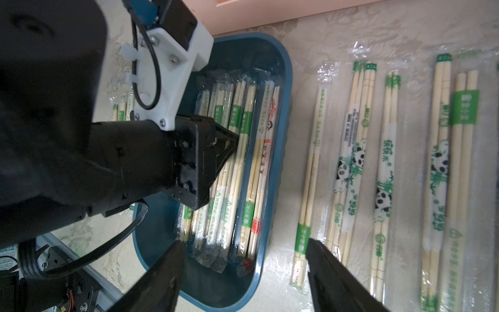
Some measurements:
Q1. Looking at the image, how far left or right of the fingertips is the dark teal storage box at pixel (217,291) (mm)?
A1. 28 mm left

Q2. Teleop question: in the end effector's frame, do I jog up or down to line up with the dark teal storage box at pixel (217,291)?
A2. down

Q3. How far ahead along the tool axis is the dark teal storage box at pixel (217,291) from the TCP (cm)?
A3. approx. 3.2 cm

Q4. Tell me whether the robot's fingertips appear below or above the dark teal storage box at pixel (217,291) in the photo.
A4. above

